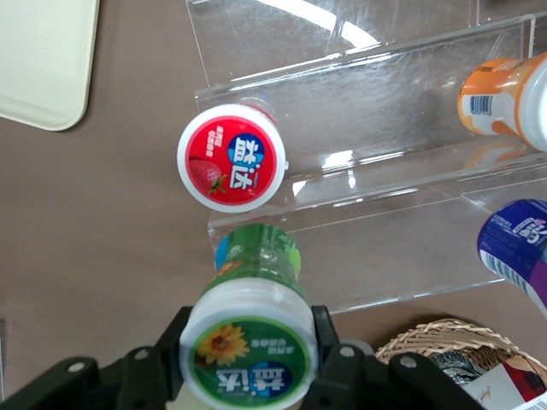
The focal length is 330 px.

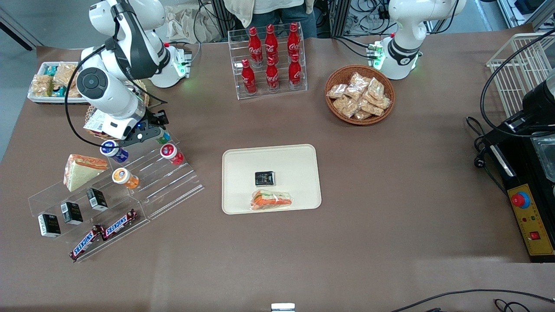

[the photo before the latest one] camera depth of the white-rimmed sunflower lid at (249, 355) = 12.1 cm
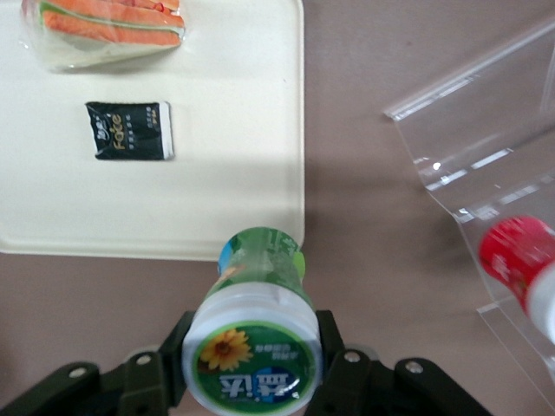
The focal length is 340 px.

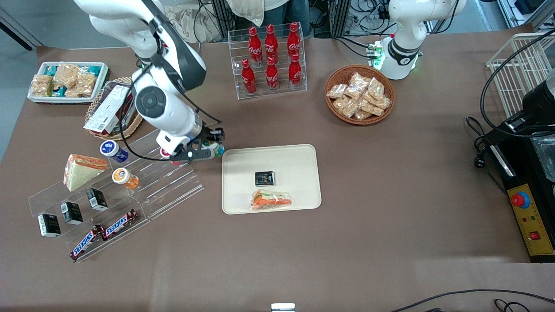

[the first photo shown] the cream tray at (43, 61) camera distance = 30.3 cm
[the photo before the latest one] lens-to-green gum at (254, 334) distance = 11.9 cm
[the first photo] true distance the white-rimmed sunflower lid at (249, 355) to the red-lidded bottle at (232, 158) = 8.9 cm
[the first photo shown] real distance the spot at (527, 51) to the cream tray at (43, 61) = 44.8 cm
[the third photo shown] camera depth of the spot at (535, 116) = 29.4 cm
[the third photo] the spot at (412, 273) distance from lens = 35.2 cm
